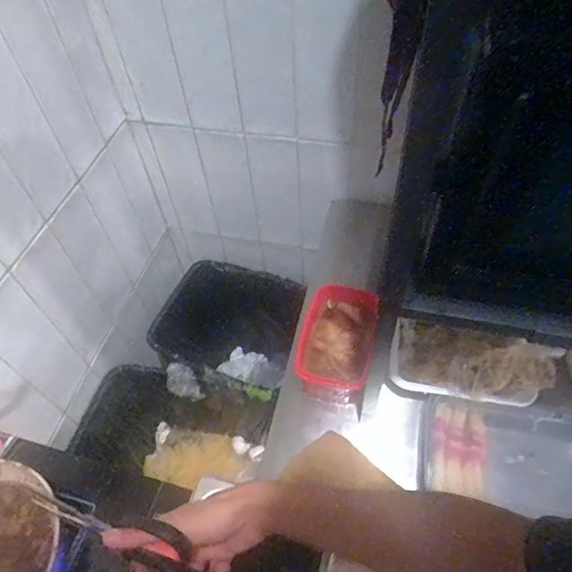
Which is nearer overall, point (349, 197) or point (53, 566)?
point (53, 566)

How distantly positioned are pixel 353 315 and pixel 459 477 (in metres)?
0.26

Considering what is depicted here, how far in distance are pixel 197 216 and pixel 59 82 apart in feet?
1.45

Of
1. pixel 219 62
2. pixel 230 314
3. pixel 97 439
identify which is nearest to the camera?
pixel 219 62

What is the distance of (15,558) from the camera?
0.53 meters

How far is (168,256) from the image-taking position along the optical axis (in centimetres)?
123.8

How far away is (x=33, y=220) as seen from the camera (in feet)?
2.41

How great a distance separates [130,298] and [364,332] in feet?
1.96

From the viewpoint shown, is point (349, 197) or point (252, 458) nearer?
point (349, 197)

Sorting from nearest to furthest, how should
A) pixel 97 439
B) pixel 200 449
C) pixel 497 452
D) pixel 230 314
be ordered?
pixel 497 452 → pixel 97 439 → pixel 200 449 → pixel 230 314

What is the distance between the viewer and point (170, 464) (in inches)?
43.06

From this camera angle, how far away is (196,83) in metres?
0.83

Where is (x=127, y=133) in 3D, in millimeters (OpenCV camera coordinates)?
(-319, -307, 948)

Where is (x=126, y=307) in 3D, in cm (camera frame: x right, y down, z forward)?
(-35.5, 4.7, 104.6)

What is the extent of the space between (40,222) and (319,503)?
0.60 metres

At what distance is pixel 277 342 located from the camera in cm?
128.5

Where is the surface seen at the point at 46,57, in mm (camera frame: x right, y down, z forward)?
(-356, -340, 699)

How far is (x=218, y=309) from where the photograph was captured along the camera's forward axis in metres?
1.24

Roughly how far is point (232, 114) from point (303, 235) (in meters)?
0.34

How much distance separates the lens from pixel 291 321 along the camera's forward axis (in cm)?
122.3

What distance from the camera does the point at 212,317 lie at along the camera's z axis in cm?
126.4

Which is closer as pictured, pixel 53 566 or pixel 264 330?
pixel 53 566

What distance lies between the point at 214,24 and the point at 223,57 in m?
0.05
